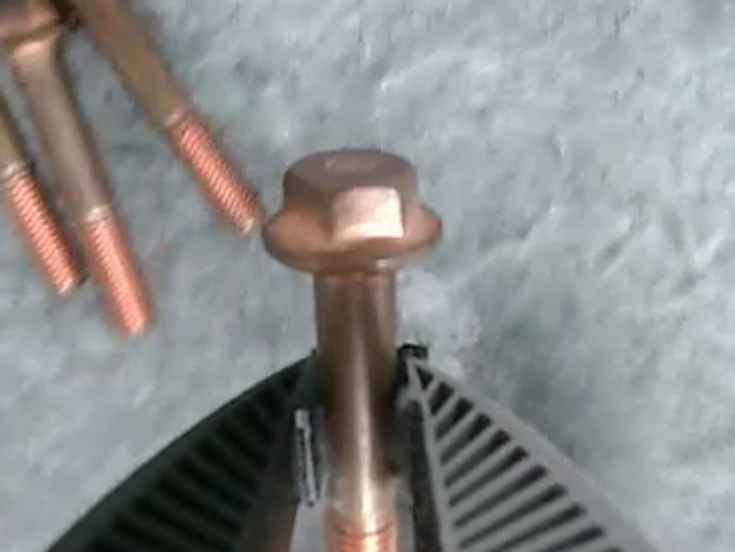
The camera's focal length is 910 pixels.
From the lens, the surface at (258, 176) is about 8.1 inches away.
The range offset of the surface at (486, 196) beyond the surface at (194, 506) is 4.3 inches.
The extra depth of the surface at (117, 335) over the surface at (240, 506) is 4.2 inches.
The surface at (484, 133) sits 8.2 inches from the camera.
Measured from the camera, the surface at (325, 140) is 8.1 inches away.
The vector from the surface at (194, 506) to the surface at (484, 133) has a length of 5.1 inches.
